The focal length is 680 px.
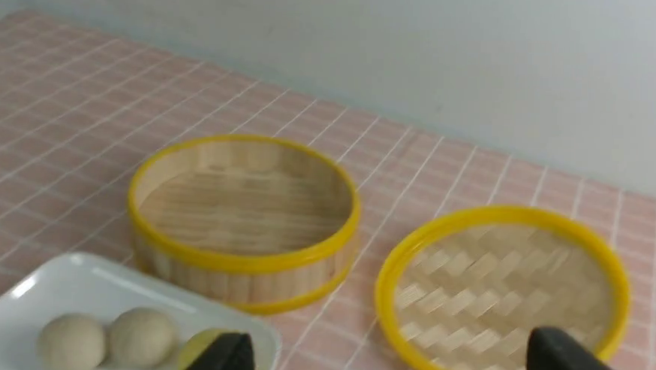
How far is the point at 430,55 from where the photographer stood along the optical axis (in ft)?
3.001

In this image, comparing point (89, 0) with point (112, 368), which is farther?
point (89, 0)

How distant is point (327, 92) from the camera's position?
1018 mm

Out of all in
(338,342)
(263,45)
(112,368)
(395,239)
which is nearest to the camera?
(112,368)

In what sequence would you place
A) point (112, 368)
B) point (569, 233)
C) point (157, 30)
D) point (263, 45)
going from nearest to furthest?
point (112, 368) < point (569, 233) < point (263, 45) < point (157, 30)

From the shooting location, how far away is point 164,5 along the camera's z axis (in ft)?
3.491

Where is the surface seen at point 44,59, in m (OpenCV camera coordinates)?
(-0.417, -0.185, 1.037)

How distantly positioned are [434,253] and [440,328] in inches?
3.58

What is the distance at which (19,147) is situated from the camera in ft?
2.719

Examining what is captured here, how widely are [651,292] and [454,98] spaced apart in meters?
0.367

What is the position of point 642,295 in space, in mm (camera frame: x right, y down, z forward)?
(327, 114, 692)

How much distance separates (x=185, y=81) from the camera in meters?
1.015

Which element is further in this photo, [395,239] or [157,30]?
[157,30]

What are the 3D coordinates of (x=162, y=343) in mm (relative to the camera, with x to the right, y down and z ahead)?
(-131, 126, 546)

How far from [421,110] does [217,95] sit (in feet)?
0.958

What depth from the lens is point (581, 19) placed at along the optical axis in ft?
2.633

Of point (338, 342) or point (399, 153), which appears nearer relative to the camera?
point (338, 342)

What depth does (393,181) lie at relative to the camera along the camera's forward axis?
0.837 meters

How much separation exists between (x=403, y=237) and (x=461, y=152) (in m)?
0.221

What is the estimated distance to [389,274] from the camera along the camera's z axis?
65.9 centimetres

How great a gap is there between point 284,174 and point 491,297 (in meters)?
0.271

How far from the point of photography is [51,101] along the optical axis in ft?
3.052

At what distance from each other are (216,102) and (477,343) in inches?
21.27
